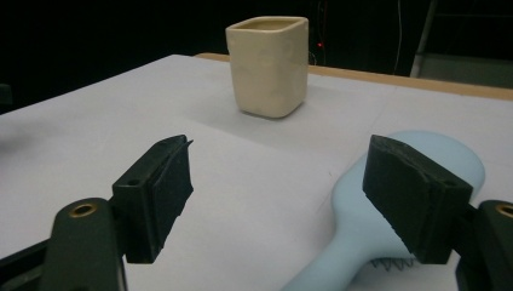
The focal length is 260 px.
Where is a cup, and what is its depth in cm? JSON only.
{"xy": [267, 39], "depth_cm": 27.4}
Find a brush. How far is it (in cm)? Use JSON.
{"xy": [365, 240], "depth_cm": 14.7}
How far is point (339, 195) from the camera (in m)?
0.173
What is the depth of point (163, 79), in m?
0.498
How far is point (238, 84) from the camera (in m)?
0.327
